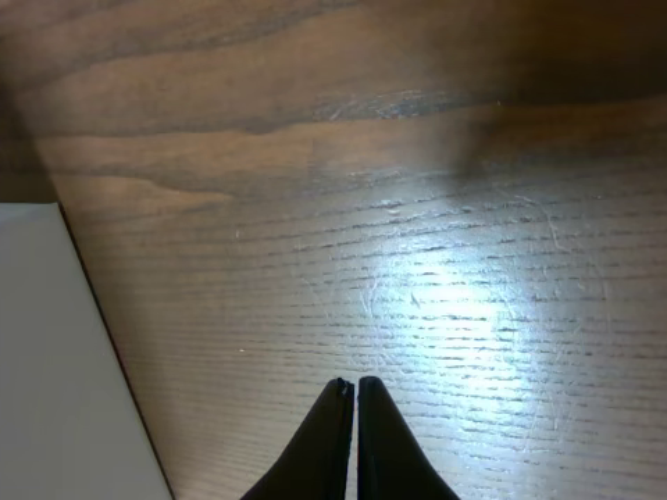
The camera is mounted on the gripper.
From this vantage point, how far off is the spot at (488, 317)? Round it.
13 centimetres
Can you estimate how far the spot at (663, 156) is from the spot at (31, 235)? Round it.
21 centimetres
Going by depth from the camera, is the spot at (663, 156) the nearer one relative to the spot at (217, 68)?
yes
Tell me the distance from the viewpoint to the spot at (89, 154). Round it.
17 centimetres
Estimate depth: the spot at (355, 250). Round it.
14 centimetres
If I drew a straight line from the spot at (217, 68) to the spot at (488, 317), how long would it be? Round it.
11 centimetres
